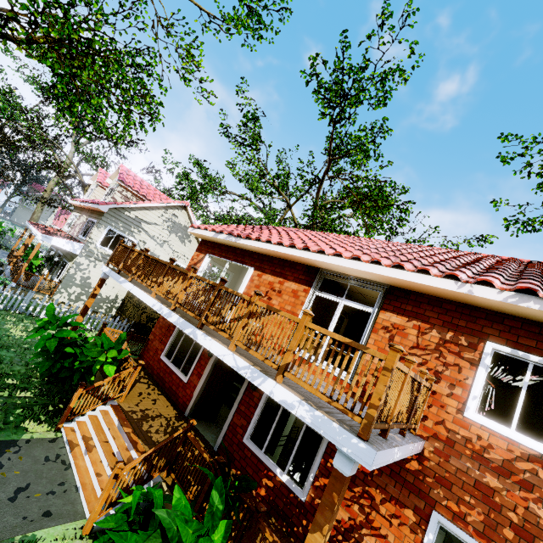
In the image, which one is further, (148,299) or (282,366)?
(148,299)

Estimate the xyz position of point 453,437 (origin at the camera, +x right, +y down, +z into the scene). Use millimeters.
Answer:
(3171, 2890, 4730)

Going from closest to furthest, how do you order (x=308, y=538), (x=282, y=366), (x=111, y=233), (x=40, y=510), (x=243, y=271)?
1. (x=308, y=538)
2. (x=282, y=366)
3. (x=40, y=510)
4. (x=243, y=271)
5. (x=111, y=233)

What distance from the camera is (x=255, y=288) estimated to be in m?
8.98

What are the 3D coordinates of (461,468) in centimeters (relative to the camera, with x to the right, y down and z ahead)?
(317, 328, 451)

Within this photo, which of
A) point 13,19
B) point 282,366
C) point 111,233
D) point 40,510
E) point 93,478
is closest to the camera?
point 282,366

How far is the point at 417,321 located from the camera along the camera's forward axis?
5816 millimetres

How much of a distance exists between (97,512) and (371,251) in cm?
813

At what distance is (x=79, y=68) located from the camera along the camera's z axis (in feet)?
23.0

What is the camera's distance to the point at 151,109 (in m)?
8.08

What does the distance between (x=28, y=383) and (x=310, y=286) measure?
8.45 metres

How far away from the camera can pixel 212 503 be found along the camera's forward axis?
129 inches

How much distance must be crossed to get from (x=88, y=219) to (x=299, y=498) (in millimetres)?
19370

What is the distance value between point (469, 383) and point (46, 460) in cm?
845

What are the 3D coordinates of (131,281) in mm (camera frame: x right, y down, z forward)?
(-4146, 288, 8016)

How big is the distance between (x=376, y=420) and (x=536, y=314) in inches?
141

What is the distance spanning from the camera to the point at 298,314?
762 centimetres

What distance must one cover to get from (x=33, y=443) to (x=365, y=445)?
7055mm

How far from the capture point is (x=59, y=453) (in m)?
5.90

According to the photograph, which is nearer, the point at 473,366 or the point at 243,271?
the point at 473,366

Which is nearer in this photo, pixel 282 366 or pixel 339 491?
pixel 339 491

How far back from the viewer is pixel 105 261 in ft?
55.5

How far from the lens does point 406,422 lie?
4340 millimetres
